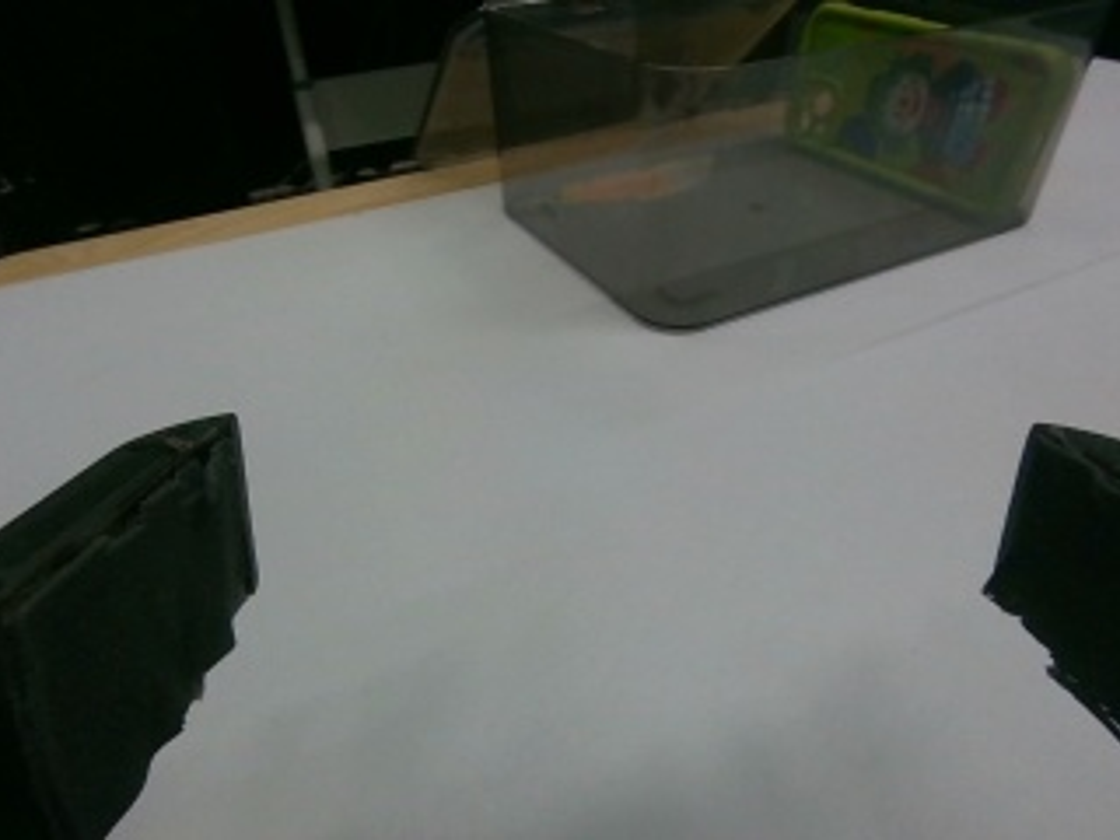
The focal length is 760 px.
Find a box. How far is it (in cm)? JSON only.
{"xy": [761, 148], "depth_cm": 26.6}
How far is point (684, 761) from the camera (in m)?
0.164
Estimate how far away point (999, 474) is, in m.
0.232
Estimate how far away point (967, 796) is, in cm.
15.6
